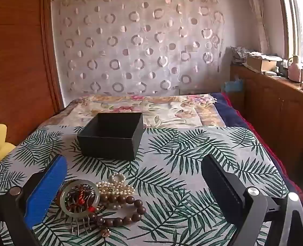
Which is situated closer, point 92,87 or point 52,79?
point 52,79

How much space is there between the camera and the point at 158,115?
122.0 cm

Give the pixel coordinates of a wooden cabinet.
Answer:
(283, 103)

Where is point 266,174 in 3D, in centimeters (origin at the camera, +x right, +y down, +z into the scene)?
(23.6, 10.8, 26.7)

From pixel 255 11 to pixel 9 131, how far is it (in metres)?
2.732

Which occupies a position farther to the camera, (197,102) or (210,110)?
(197,102)

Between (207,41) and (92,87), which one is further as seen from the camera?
(92,87)

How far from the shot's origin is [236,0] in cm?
162.6

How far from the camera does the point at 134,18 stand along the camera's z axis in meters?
1.820

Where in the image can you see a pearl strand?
(118,187)

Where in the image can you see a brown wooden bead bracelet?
(127, 211)

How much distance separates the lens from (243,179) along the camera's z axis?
0.270m

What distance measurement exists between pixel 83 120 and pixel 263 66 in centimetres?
177.2

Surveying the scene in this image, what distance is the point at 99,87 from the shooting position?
7.354ft

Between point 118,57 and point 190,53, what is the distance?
0.964 m

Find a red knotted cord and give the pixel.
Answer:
(81,195)

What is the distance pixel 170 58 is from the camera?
80.97 inches

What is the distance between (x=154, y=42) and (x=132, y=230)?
6.991 ft

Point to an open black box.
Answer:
(112, 134)

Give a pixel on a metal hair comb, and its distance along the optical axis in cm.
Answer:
(77, 223), 20.4 cm

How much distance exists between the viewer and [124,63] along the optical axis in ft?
6.868

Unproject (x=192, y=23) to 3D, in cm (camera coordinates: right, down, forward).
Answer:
(56.2, -127.1, 182.3)

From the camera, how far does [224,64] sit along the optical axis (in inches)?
80.68
